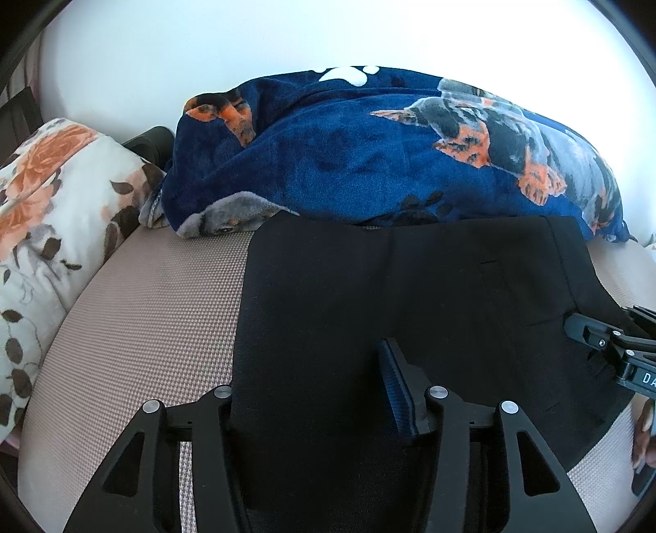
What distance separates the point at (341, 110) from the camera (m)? 0.211 m
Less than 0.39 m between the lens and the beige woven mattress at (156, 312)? yes
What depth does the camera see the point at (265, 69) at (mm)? 269 mm
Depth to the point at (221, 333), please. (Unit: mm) 166 mm
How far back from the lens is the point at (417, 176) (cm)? 20.2 cm
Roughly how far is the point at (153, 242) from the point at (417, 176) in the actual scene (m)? 0.287 m
